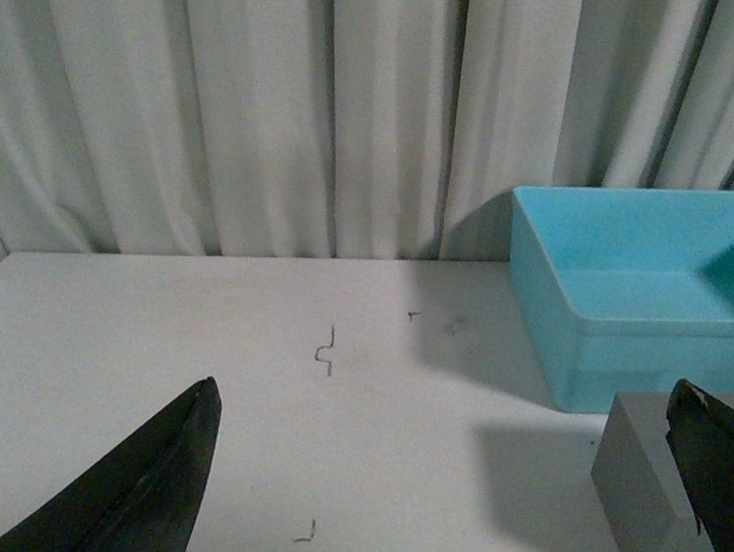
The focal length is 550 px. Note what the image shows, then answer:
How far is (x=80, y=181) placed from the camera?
609 mm

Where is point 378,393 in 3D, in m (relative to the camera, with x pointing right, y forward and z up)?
(0.010, 0.468, -0.099)

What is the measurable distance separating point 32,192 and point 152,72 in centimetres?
20.4

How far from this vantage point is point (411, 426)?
43.7cm

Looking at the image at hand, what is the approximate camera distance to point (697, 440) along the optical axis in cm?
9.0

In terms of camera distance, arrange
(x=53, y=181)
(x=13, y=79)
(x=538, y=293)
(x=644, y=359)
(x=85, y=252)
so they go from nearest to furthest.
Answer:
(x=644, y=359), (x=538, y=293), (x=13, y=79), (x=53, y=181), (x=85, y=252)

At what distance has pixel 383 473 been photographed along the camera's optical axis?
0.399 m

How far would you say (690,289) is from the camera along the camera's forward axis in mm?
596

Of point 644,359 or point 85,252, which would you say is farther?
point 85,252

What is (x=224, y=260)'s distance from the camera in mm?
650

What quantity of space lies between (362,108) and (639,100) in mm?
273

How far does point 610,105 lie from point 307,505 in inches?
18.52

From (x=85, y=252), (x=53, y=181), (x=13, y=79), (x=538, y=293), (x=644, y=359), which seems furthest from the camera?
(x=85, y=252)

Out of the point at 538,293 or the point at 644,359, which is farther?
the point at 538,293

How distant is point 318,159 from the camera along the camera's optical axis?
0.581 meters

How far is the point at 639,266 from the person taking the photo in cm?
62.0

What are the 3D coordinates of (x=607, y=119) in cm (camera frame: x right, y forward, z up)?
(24.8, 55.9, 16.1)

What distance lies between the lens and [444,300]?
58.0 centimetres

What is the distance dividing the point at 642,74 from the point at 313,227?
0.372 meters

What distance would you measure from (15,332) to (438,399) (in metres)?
0.408

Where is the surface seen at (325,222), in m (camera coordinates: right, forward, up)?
(-0.047, 0.627, 0.061)

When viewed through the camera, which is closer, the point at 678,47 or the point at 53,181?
the point at 678,47

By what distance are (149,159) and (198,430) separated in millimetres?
542
